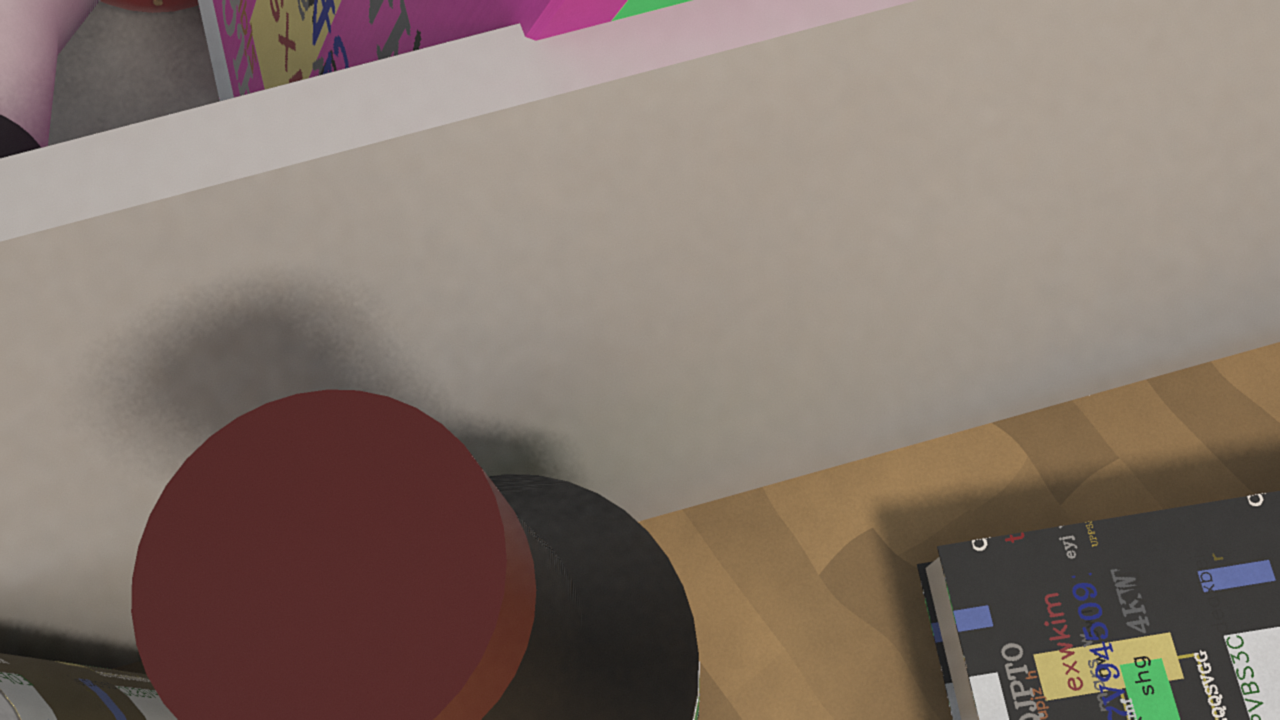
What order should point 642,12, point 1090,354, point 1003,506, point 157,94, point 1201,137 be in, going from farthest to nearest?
point 157,94 > point 1003,506 > point 1090,354 > point 1201,137 > point 642,12

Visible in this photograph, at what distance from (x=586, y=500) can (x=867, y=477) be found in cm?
16.5

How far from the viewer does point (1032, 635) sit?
0.916 ft

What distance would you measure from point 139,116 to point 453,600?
1.101ft

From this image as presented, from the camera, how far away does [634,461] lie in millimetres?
260

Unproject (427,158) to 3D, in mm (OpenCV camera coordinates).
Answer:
(-22, -21, 120)

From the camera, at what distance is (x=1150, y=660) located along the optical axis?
0.276m

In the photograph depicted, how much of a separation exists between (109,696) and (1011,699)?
20.9 centimetres

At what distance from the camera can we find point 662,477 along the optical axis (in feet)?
0.924

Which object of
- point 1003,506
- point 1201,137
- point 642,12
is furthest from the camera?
point 1003,506

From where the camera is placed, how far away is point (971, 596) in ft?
0.928

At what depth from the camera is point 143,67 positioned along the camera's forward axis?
37.9 centimetres

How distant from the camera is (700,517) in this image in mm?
323

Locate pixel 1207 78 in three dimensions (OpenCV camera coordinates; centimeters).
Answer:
(7.7, -3.8, 15.3)

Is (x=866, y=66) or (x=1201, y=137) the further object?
(x=1201, y=137)

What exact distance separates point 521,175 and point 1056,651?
210 millimetres

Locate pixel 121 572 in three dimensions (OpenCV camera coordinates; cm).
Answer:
(-10.6, 4.3, 23.2)

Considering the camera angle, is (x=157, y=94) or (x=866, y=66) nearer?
(x=866, y=66)

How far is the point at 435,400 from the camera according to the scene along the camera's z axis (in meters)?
0.188

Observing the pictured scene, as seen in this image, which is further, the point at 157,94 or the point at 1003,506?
the point at 157,94

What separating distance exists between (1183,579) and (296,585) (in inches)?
10.00

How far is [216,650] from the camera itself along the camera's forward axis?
8.8 centimetres

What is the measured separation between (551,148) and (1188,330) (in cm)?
22.0
